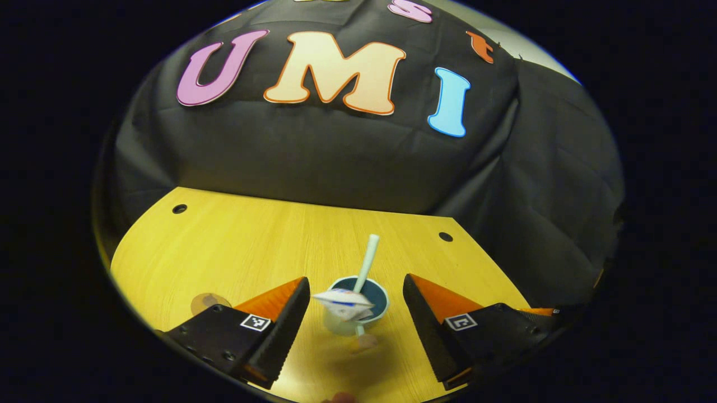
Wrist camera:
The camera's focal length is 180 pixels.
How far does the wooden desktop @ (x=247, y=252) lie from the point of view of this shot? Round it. 31 centimetres
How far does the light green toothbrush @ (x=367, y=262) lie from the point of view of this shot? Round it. 22 centimetres
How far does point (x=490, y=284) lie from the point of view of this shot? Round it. 38 centimetres
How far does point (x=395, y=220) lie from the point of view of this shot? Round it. 58 centimetres
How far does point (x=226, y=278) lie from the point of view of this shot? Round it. 24 centimetres
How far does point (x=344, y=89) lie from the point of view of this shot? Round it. 36 centimetres
